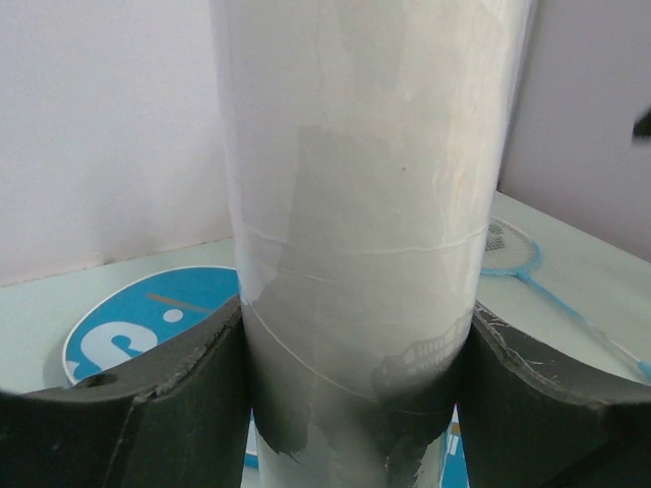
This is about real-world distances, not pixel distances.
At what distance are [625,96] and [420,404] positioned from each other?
86.0 centimetres

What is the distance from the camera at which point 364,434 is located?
10.0 centimetres

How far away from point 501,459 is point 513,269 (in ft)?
2.00

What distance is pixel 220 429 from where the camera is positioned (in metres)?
0.10

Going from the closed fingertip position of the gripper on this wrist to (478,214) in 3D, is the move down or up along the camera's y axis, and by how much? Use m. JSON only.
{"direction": "up", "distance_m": 0.024}

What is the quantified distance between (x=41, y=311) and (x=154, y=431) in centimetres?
56.9

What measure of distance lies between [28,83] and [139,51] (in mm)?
128

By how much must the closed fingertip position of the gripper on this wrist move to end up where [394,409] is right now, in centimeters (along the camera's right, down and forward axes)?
(0.4, 1.9, -5.1)

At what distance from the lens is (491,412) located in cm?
9.6

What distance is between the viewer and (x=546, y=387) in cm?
6.9

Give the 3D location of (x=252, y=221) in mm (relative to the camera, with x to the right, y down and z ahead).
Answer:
(-14, -4, 87)

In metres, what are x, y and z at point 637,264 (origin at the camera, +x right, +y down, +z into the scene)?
(0.517, 0.035, 0.674)

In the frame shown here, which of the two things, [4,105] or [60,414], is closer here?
[60,414]

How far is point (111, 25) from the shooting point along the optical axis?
0.55m

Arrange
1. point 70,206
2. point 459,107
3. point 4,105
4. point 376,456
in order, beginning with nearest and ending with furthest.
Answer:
point 459,107 → point 376,456 → point 4,105 → point 70,206

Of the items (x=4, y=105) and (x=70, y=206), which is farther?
(x=70, y=206)

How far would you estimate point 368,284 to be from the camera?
3.24 inches

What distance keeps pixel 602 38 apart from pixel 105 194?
33.86 inches

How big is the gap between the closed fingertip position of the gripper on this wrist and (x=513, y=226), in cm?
72.2

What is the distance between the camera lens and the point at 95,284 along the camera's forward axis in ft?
1.96

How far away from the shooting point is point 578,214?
2.787 feet

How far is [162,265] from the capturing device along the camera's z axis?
64.3 cm

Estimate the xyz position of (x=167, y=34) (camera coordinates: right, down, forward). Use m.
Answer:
(-0.200, -0.269, 0.577)

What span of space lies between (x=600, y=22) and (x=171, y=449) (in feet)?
3.09

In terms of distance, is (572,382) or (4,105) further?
(4,105)

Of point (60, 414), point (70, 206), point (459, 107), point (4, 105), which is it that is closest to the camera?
point (60, 414)

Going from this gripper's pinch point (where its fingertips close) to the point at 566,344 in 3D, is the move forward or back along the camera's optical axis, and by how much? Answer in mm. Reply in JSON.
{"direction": "forward", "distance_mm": 358}
